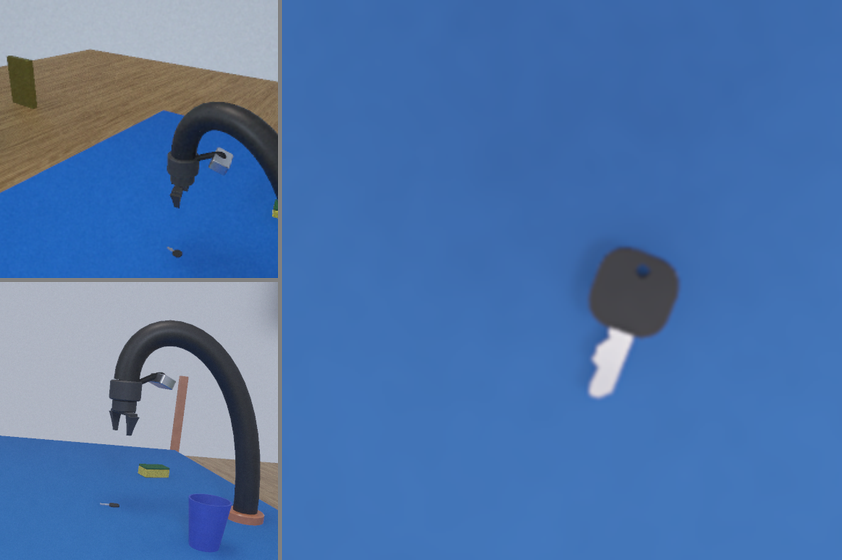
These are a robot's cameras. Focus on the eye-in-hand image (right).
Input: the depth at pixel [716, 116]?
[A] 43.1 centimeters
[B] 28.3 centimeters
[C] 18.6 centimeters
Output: B
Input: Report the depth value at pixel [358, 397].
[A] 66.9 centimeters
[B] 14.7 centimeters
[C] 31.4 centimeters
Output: C
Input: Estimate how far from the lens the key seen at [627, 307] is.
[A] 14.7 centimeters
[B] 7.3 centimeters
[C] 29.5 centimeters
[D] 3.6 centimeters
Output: C
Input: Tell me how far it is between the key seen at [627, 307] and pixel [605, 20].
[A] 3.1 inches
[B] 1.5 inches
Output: A
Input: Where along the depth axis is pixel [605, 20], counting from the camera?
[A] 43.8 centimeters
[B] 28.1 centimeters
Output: B
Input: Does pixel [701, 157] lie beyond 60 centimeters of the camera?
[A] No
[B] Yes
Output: A
